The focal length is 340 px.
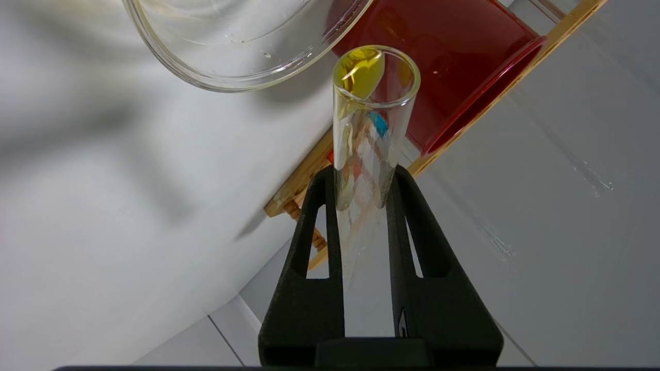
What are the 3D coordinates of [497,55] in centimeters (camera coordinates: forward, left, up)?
(14.1, -7.0, 5.6)

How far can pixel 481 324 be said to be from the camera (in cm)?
8.0

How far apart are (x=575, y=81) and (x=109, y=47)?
48.1 cm

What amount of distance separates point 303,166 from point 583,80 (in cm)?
35.6

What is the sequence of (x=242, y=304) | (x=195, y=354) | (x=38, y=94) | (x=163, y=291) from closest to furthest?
(x=38, y=94)
(x=163, y=291)
(x=195, y=354)
(x=242, y=304)

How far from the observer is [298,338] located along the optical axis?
79mm

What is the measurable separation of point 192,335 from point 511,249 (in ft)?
1.880

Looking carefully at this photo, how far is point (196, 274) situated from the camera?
0.396 m

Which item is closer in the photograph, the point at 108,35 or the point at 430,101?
the point at 108,35

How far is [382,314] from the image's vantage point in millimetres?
573

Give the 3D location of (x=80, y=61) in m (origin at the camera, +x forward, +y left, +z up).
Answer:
(0.108, 0.082, 0.042)

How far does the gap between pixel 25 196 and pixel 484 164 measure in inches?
18.70

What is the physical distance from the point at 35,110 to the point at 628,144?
532mm

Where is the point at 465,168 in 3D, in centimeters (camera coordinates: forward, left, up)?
(47.9, -19.0, 3.1)

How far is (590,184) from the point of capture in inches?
16.37

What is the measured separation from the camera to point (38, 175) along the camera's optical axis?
0.428ft

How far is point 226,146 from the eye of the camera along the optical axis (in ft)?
0.703

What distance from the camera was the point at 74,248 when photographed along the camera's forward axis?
0.184 metres

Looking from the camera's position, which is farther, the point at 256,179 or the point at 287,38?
the point at 256,179

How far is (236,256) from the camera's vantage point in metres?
0.461

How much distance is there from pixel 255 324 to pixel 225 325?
0.067 meters

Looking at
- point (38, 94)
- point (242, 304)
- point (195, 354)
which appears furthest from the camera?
point (242, 304)

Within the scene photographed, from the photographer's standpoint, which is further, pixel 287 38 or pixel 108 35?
pixel 287 38
